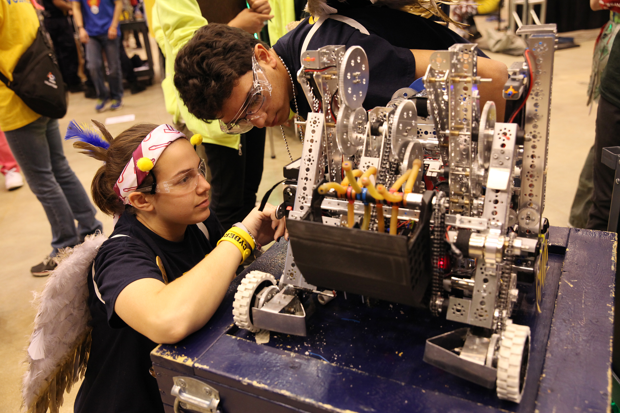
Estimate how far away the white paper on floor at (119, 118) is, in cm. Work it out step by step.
Endpoints: (105, 121), (135, 117)
Actual span ≈ 35.2 cm
Span in the image = √((135 - 105)² + (121 - 117)²) = 30 px
Focal length ≈ 460 px
Distance = focal length · actual span / span in the image = 460 · 35.2 / 30 = 539.7 cm
